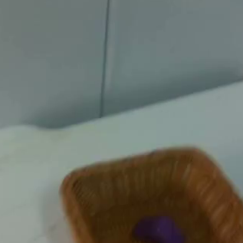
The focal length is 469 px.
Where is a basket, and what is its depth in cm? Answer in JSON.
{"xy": [80, 189], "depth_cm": 57.1}
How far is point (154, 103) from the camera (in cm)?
80.6
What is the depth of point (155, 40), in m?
0.701
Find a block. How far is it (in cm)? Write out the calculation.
Position in the image: (160, 233)
Edges: (140, 221), (183, 242)
Size in pixels = sqrt((183 - 140)**2 + (242 - 221)**2) = 48 px
True size ~ 5.7 cm
Depth = focal length * true size / size in pixels = 469 * 5.7 / 48 = 55.7 cm
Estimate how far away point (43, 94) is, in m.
0.691
